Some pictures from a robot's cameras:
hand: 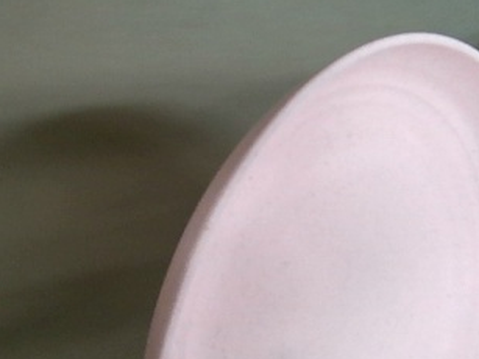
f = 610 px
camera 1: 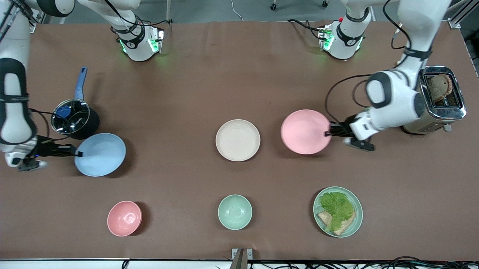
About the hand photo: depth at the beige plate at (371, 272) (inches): 7.9
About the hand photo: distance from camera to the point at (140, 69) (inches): 10.1
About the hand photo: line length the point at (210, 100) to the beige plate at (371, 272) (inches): 4.5
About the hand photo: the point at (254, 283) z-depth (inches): 6.9
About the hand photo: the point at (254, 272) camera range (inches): 6.9
